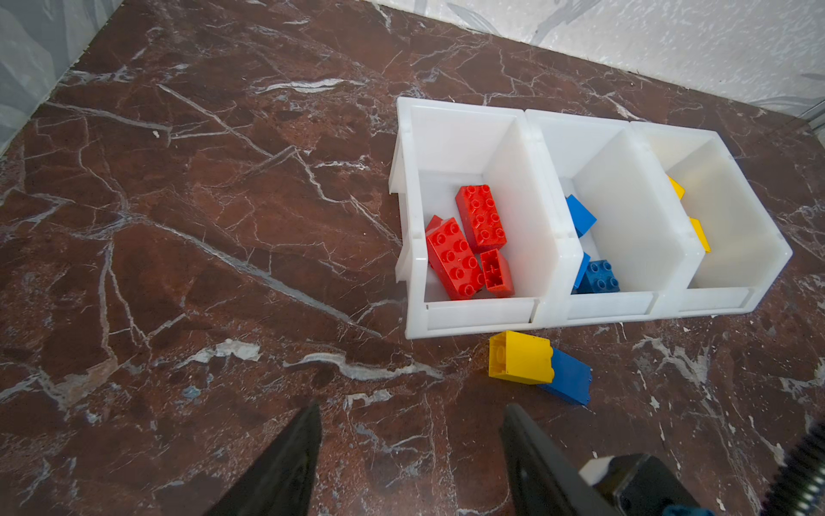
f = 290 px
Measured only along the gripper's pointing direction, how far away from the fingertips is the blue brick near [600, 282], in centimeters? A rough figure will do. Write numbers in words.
eighteen centimetres
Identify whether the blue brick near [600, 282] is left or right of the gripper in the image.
right
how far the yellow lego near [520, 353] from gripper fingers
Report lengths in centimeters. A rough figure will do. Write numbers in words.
sixteen centimetres
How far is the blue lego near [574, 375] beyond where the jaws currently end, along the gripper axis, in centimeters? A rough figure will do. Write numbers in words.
twelve centimetres
